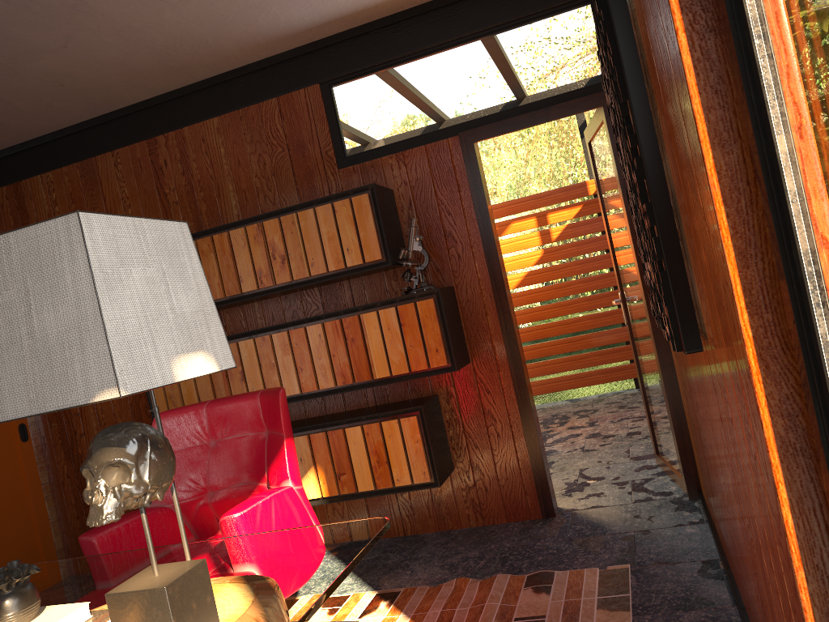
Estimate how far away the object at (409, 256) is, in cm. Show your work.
Edges: (412, 217), (424, 291)
Physical size: about 35.3 cm
Apparent size = sqrt((424 - 412)^2 + (291 - 217)^2) = 75 px
Focal length: about 720 px
Depth = focal length * physical size / apparent size = 720 * 35.3 / 75 = 338.9 cm
